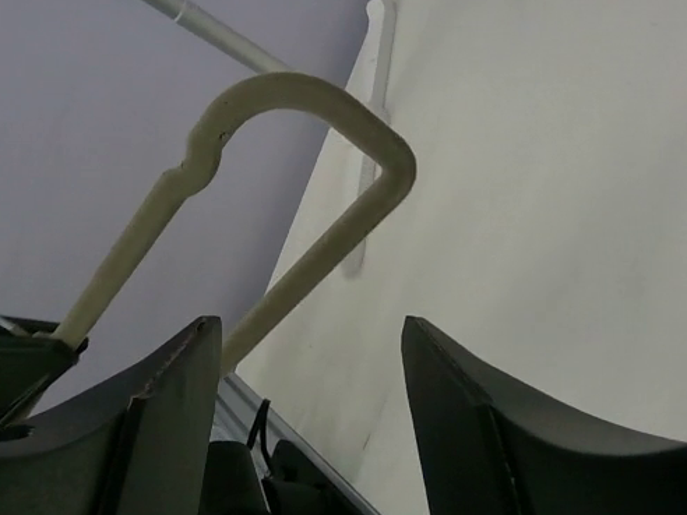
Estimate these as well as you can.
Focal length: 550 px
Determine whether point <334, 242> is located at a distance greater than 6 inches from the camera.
yes
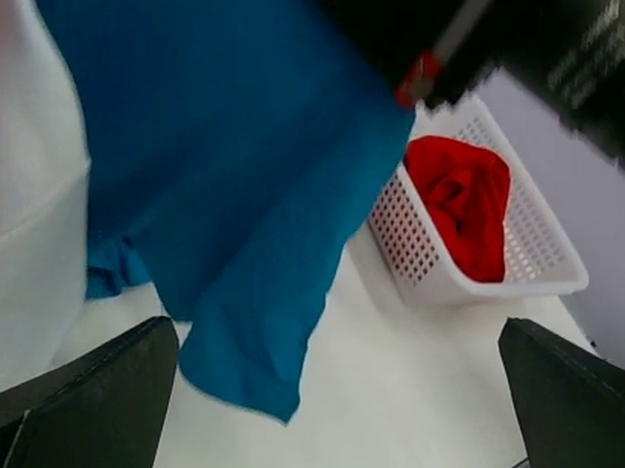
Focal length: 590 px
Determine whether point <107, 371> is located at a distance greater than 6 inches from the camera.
no
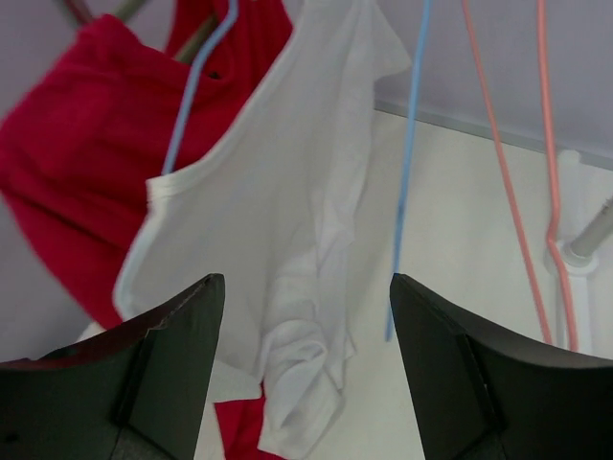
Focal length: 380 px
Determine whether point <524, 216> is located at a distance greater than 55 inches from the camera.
no
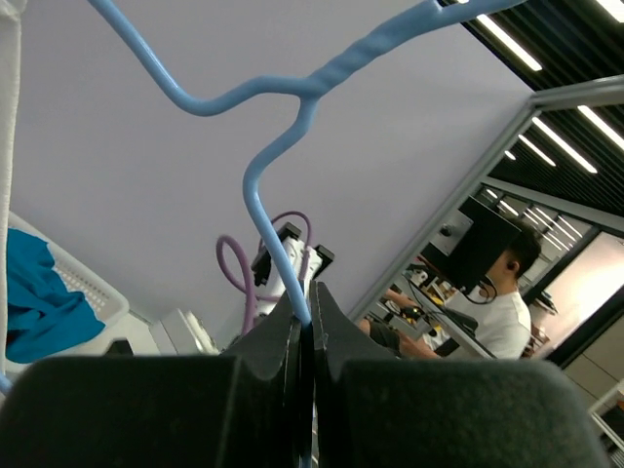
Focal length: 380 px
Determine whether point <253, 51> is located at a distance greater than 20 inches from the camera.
yes
